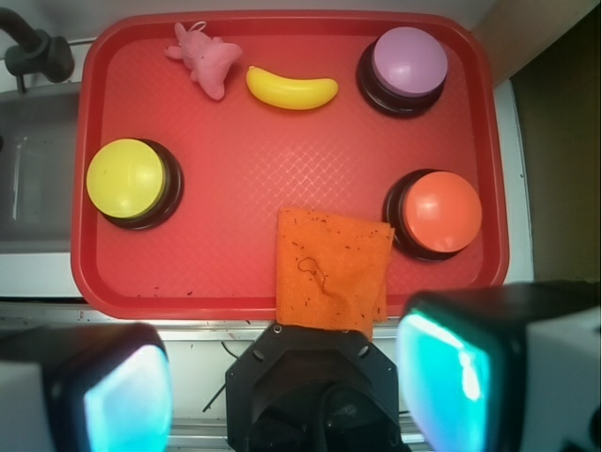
**Find the red tray. Give the pixel, then the depth in inches. If it isn't there, say "None".**
column 234, row 206, 11.7 in

**Where in the image do you see a yellow banana, and how far from the camera (in inches)? If it isn't there, say "None".**
column 291, row 89, 11.3 in

**Depth ordering question: pixel column 318, row 154 in front of the yellow button relative to the camera? If it isn't there, say "None".**
No

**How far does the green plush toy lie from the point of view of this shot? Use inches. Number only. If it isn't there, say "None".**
None

**Under 4.8 in from the camera, pixel column 206, row 387?**
No

**In this photo, does pixel column 198, row 167 lie less than 20 in from the point the shot was taken from?**
Yes

